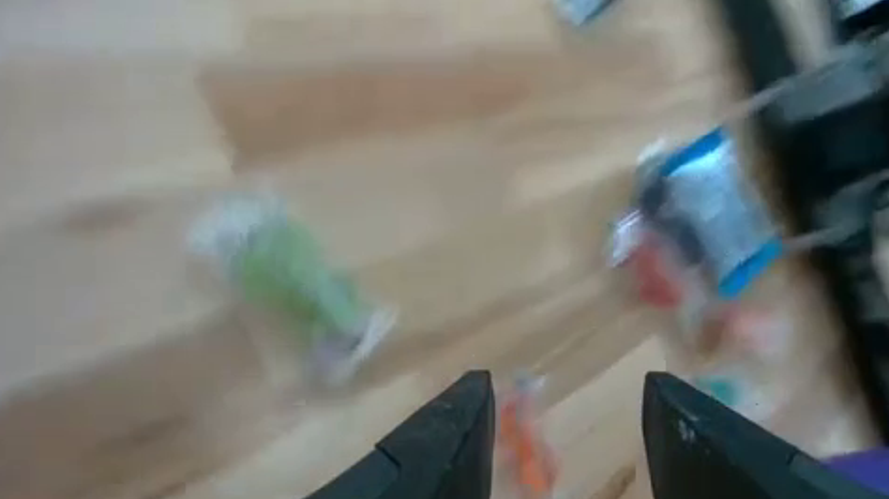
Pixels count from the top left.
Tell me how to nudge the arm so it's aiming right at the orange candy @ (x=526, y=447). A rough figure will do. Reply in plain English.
Needs 0 in left and 4 in down to point at the orange candy @ (x=526, y=447).
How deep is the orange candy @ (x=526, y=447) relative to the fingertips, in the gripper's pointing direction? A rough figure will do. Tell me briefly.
Roughly 5 in ahead of the tips.
